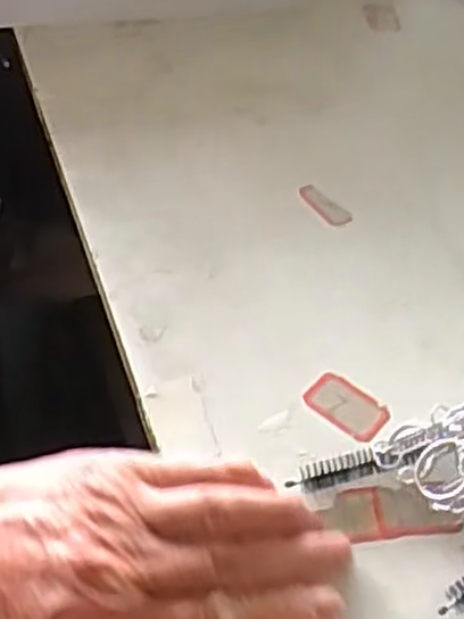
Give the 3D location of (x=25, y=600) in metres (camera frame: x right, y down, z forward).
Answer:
(-0.069, 0.097, 0.294)

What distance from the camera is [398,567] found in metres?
0.335

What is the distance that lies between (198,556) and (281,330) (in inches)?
5.33

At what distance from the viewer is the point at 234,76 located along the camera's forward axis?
1.761ft

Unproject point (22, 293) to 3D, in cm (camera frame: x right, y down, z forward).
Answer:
(-26.0, -2.1, 106.4)

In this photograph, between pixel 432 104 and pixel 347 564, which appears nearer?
pixel 347 564

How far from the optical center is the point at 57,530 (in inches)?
11.91

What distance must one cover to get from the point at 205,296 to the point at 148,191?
0.085m

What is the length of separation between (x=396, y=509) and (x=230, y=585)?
0.082m

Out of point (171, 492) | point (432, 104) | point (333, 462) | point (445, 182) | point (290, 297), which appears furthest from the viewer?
point (432, 104)

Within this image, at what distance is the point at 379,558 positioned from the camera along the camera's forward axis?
33.7 cm

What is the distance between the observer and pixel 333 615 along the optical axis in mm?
314

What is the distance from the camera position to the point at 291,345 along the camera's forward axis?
405 millimetres

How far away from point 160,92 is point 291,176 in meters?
0.111

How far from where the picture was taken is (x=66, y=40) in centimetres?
55.8

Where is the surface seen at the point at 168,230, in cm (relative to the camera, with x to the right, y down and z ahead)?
(-3.4, -4.3, 45.6)

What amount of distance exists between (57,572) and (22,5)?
1.282 ft

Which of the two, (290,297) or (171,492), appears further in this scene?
(290,297)

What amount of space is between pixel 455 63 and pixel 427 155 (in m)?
0.104

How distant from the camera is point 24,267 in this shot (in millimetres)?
1051

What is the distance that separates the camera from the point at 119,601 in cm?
29.0

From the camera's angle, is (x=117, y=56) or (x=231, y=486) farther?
(x=117, y=56)

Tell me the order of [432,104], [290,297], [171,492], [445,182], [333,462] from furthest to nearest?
[432,104] → [445,182] → [290,297] → [333,462] → [171,492]
